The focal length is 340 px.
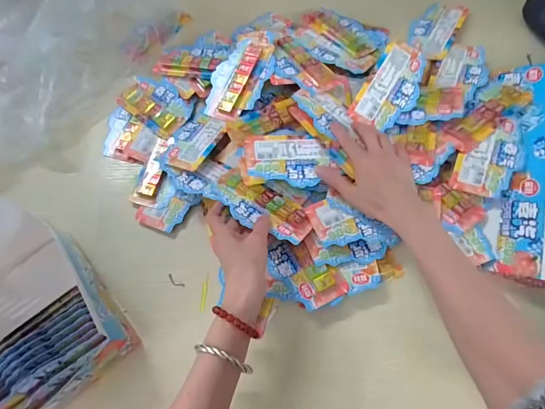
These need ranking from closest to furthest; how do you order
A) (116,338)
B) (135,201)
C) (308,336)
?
(116,338), (308,336), (135,201)

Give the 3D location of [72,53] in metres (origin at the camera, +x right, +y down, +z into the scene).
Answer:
(-0.339, -0.256, 0.575)

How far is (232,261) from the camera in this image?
37.2 centimetres

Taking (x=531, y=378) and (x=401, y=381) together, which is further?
(x=401, y=381)

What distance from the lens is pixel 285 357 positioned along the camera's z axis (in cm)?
42.1

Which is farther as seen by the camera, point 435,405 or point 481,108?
point 481,108

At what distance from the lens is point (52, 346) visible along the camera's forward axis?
14.37 inches

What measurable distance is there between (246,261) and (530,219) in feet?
1.19

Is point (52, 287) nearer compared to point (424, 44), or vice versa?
point (52, 287)

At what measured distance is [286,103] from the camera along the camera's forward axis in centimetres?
52.2

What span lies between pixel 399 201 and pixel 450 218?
10.2 centimetres

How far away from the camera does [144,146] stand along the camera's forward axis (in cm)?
53.9

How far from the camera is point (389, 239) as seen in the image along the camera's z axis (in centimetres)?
45.5

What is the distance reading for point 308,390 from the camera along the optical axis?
1.332 feet

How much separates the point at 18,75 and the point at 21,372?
424mm

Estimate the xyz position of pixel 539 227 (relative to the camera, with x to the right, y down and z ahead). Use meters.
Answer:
(0.331, 0.029, 0.421)

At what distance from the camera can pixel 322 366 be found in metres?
0.42

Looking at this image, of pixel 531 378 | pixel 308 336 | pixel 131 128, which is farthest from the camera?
pixel 131 128

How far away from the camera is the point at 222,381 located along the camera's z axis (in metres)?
0.33

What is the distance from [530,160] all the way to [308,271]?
344 mm

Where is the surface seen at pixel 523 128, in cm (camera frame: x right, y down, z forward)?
(36.3, -11.0, 49.1)

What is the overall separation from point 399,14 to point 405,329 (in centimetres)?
57.8
